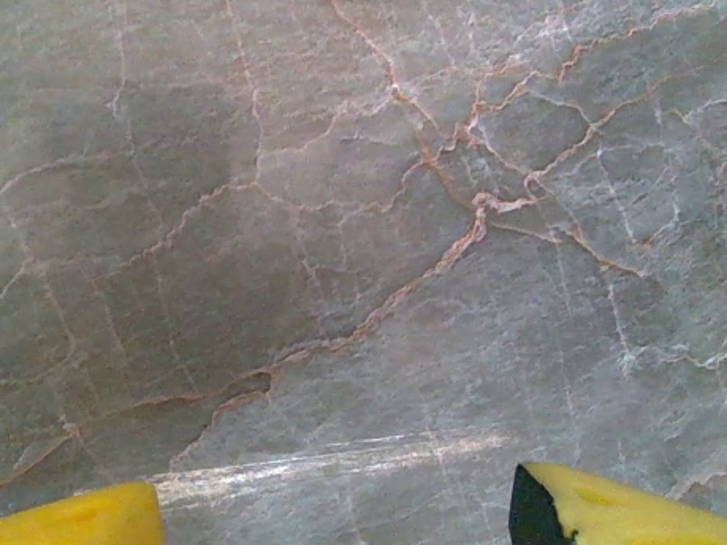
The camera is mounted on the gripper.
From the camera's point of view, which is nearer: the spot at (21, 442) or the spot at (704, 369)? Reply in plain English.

When the spot at (21, 442) and the spot at (704, 369) are compared by distance to the camera, the closer is the spot at (21, 442).

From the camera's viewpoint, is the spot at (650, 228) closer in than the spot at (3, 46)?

No.

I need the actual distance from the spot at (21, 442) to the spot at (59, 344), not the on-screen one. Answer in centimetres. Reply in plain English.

In the real scene, the spot at (21, 442) and the spot at (59, 344) are separated by 1.9 centimetres, point to point.

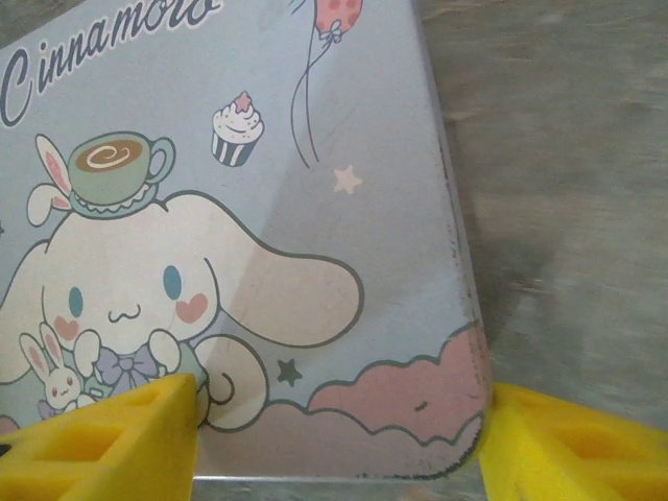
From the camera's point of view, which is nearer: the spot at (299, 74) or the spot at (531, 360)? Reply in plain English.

When the spot at (299, 74) and the spot at (531, 360) are compared by distance to the camera, the closer is the spot at (299, 74).

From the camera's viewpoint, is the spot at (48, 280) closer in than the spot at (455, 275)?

No.

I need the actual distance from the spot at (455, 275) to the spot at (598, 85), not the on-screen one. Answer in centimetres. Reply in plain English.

In the real scene, the spot at (455, 275) and the spot at (598, 85) are separated by 10.4 centimetres, point to point.

